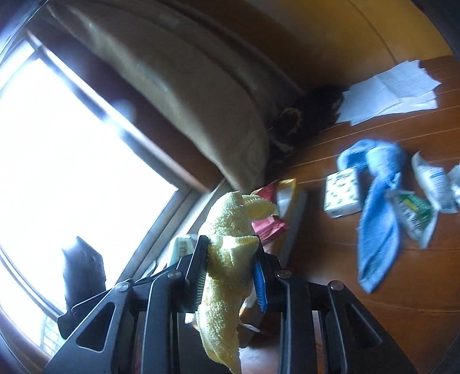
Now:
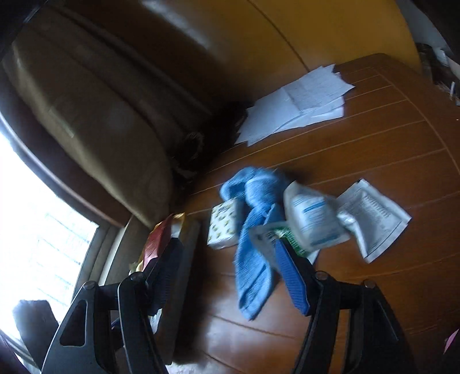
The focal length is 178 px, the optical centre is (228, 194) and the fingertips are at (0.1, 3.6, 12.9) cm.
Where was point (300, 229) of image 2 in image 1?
[429, 192]
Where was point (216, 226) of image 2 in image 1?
[335, 193]
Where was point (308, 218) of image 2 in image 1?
[434, 184]
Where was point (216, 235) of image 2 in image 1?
[337, 201]
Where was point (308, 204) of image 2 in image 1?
[432, 172]
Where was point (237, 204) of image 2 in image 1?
[356, 173]
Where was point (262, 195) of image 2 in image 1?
[389, 163]
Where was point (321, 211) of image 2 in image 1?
[442, 180]
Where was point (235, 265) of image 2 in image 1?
[359, 231]
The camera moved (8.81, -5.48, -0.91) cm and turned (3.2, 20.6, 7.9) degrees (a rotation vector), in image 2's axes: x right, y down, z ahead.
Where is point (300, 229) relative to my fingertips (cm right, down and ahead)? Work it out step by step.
Same point in image 1: (429, 192)
Lens distortion: too large to triangulate
Estimated depth ≈ 16.0 cm
Right of the camera ≈ 7.0 cm
Down from the camera ≈ 3.4 cm
From the fingertips = (right, down, depth) - fingertips = (7.0, 3.4, 16.0) - (0.1, 3.6, 12.9) = (6.9, -0.2, 3.1) cm
Between the fingers? no
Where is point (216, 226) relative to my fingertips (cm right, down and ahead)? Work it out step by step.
Same point in image 1: (335, 193)
Lens distortion: too large to triangulate
Estimated depth ≈ 28.2 cm
Right of the camera ≈ -2.0 cm
Down from the camera ≈ 5.3 cm
From the fingertips = (right, down, depth) - fingertips = (-2.0, 5.3, 28.2) - (0.1, 3.6, 12.9) = (-2.1, 1.7, 15.3) cm
Between the fingers? no
